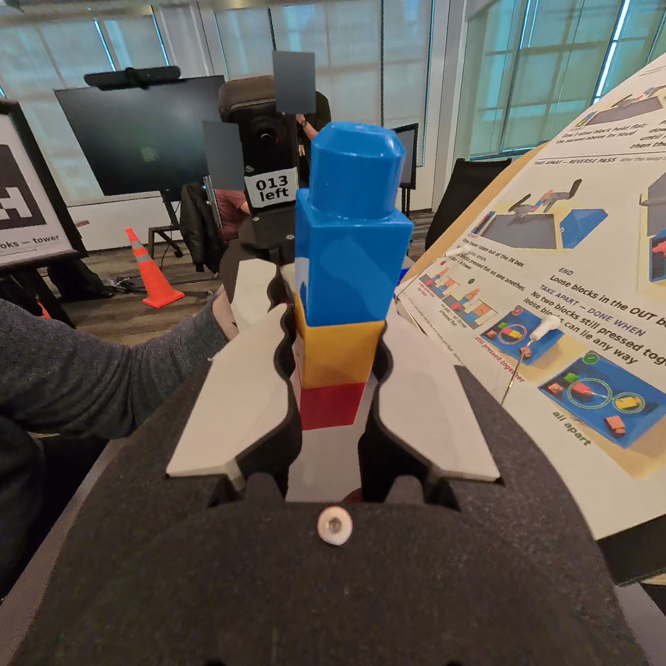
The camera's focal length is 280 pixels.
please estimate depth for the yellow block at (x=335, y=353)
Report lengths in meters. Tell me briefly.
In this image, the depth of the yellow block at (x=335, y=353) is roughly 0.113 meters.

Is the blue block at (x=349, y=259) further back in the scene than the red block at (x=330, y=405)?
nope

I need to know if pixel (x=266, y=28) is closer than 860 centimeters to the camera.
yep

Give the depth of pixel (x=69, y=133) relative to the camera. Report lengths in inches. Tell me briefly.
The estimated depth of pixel (x=69, y=133) from the camera is 160.0 inches.

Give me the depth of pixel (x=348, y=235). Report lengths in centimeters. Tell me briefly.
Looking through the camera, pixel (x=348, y=235) is about 7.9 centimeters away.

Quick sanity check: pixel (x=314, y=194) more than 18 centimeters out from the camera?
nope

